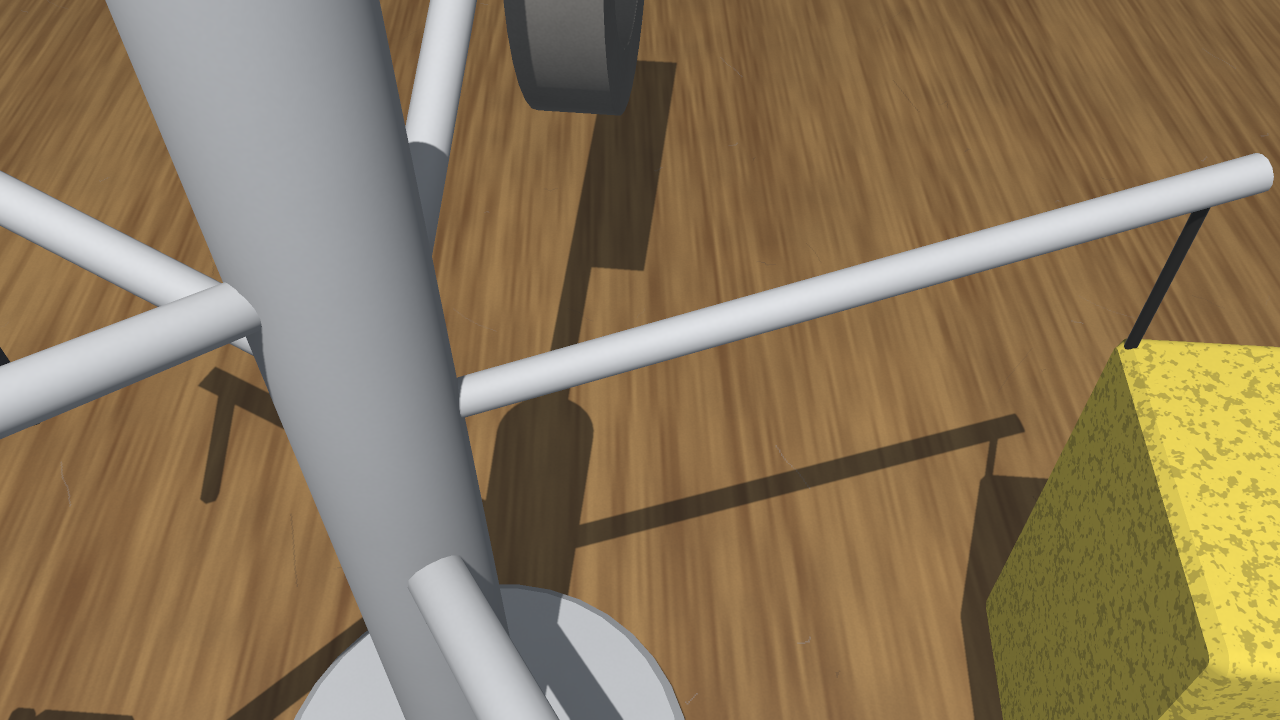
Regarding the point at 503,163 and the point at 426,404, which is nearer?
the point at 426,404

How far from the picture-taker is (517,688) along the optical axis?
0.514 ft

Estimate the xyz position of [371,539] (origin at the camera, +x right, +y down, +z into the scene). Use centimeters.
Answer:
(-4.4, 2.9, 17.0)

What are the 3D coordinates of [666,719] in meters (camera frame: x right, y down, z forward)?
(0.007, 0.099, 0.287)

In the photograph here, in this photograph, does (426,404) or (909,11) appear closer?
(426,404)

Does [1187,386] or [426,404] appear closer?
[426,404]

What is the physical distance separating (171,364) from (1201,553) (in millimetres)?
158

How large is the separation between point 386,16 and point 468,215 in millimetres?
178

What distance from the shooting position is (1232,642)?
15.9 cm

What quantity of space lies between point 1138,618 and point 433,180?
147 mm

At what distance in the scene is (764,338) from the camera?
0.402 m

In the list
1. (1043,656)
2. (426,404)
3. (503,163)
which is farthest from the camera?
(503,163)

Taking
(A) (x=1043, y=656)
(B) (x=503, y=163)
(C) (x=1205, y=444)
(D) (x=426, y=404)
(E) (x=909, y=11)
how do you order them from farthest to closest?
1. (E) (x=909, y=11)
2. (B) (x=503, y=163)
3. (A) (x=1043, y=656)
4. (C) (x=1205, y=444)
5. (D) (x=426, y=404)

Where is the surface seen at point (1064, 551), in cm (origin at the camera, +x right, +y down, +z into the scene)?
(9.2, 4.1, 22.4)

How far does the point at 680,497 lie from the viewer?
35.3 centimetres

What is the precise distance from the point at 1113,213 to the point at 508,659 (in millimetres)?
120

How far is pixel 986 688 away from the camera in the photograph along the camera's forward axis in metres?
0.307

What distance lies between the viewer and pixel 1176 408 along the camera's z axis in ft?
0.623

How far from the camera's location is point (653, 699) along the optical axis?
0.290 meters

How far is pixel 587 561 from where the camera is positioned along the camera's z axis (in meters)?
0.336

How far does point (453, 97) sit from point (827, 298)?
7.7 centimetres

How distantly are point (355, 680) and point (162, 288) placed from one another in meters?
0.168

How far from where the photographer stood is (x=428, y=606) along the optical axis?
0.173 meters
